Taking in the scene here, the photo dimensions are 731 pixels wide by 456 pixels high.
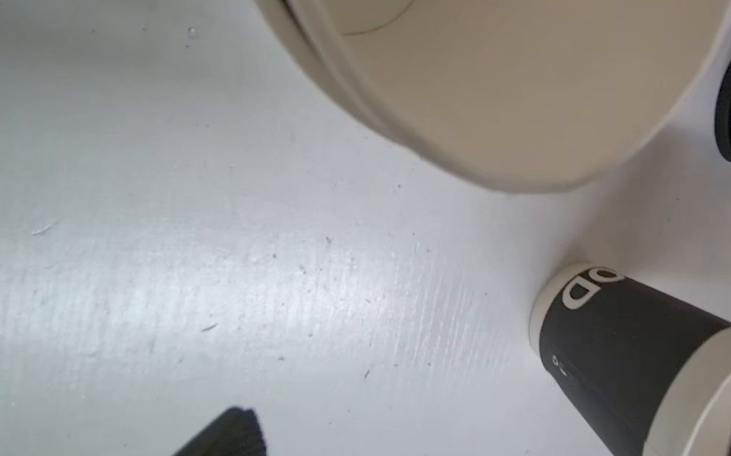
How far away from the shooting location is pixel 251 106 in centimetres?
17.9

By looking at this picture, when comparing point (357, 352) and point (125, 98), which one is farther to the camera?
point (357, 352)

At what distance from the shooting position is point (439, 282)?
9.28 inches

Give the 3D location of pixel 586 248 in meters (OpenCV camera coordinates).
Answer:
(0.129, 0.012, 0.268)

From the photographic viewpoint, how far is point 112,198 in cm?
17.7

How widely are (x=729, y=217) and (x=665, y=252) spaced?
75mm

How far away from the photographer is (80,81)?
162 millimetres

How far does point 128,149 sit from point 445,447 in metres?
0.20

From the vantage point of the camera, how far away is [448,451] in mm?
279

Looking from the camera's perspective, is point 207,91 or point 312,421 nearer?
point 207,91

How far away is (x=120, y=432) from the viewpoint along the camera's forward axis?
208 millimetres

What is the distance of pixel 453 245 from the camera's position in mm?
231

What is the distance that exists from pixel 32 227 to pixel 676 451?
225 millimetres

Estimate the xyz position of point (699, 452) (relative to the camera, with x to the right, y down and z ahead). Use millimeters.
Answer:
(127, 82, 171)

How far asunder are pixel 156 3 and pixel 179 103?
28mm

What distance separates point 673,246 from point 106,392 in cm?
31.2

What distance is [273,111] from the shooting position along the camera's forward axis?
0.597ft

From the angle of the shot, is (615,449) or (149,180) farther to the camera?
(615,449)

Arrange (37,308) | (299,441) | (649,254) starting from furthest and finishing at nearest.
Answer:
(649,254)
(299,441)
(37,308)

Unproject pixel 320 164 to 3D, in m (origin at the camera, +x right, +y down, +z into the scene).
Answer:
(-0.015, -0.023, 0.195)

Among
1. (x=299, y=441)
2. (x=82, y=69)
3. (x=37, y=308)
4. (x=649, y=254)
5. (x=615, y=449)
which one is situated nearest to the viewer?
(x=82, y=69)

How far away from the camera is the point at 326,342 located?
8.87 inches

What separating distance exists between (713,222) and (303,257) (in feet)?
0.97
